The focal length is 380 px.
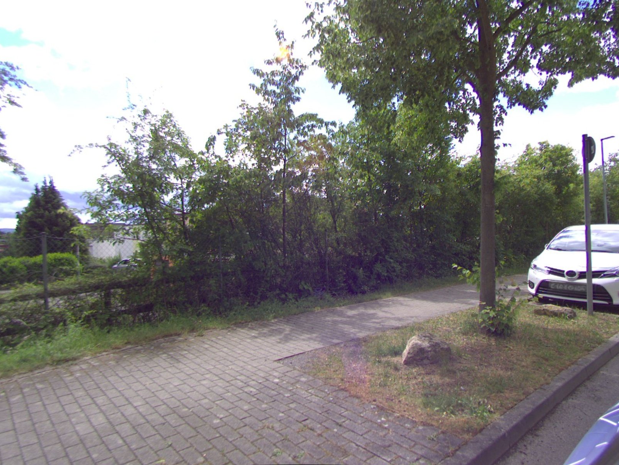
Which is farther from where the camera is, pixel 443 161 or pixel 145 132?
pixel 443 161

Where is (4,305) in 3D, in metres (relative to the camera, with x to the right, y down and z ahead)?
(-4.33, 1.00, 5.40)

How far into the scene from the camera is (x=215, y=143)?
721 centimetres

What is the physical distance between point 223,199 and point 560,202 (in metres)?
16.4

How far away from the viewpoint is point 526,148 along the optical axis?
17.1 metres

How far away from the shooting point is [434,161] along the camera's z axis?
1179 cm

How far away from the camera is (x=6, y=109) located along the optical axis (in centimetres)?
442

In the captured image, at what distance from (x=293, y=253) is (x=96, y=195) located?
3907mm

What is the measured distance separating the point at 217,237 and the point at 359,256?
3.96m

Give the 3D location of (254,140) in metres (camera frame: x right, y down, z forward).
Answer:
(-0.99, -1.58, 6.81)

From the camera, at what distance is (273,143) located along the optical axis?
877cm

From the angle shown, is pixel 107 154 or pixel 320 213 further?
pixel 320 213

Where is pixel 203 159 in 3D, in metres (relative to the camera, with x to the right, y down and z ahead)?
(-2.07, -1.36, 7.44)

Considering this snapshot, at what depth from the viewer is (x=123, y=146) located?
6.52 metres

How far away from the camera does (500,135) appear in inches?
199

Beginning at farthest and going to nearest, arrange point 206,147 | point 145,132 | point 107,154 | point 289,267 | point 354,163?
point 354,163, point 289,267, point 206,147, point 145,132, point 107,154

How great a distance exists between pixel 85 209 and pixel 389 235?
738 cm

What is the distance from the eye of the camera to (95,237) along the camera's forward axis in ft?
21.0

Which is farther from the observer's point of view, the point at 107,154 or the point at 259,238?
the point at 259,238

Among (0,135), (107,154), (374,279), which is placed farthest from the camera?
(374,279)

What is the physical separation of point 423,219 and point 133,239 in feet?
29.2

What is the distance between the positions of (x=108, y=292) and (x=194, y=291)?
59.8 inches

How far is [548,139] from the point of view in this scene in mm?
16879
